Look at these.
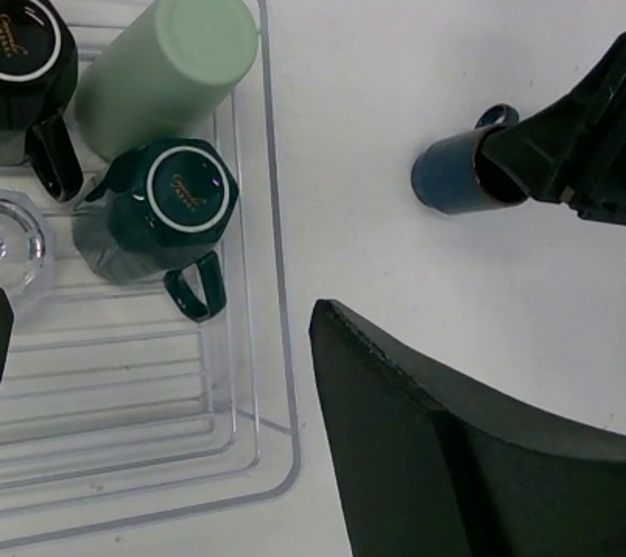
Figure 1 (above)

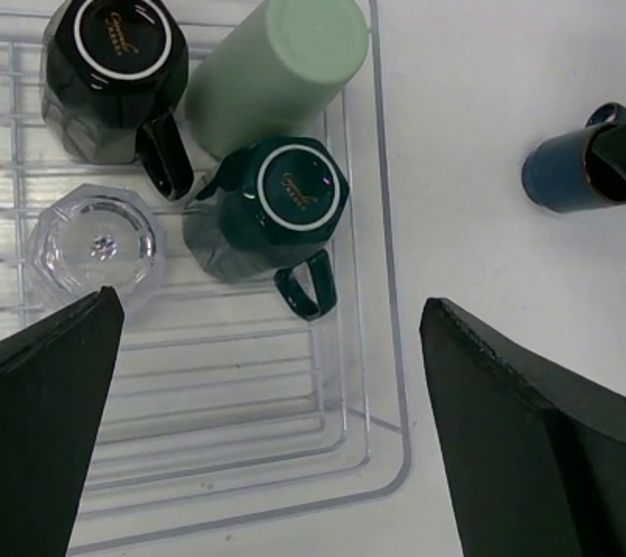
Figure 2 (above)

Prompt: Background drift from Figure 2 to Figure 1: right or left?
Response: left

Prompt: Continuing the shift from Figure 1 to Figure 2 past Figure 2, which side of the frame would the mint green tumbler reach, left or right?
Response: right

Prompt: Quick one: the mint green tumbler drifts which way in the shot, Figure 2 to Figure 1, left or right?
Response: left

